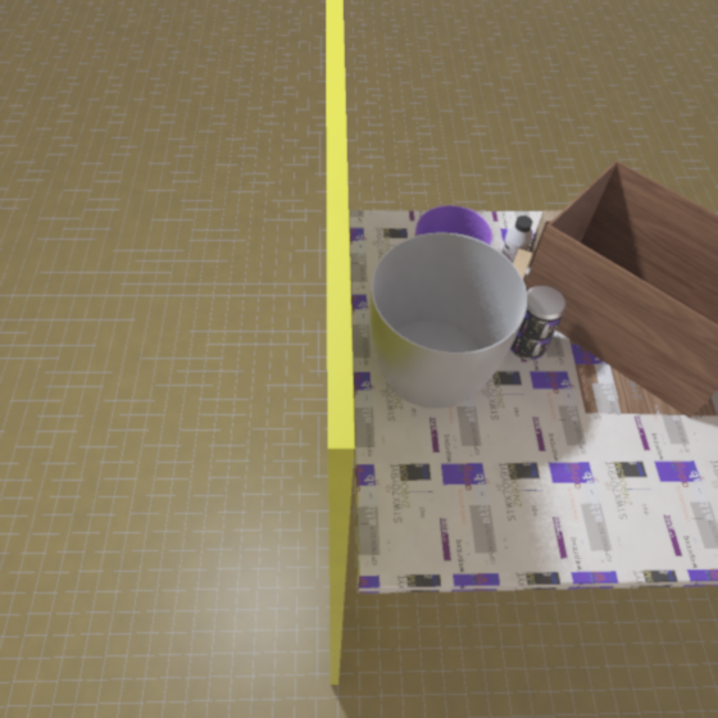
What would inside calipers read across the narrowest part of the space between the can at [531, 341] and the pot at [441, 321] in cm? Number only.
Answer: 2.8
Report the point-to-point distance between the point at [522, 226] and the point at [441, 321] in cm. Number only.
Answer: 21.9
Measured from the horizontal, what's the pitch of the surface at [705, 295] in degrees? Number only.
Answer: 90
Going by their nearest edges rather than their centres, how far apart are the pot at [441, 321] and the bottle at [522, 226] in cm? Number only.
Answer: 16.5
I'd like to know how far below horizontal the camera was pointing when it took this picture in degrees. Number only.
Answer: 56
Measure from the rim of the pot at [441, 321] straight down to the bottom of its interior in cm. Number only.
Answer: 18.7
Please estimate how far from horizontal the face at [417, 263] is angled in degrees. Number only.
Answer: 87
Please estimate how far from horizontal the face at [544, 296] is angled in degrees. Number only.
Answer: 0
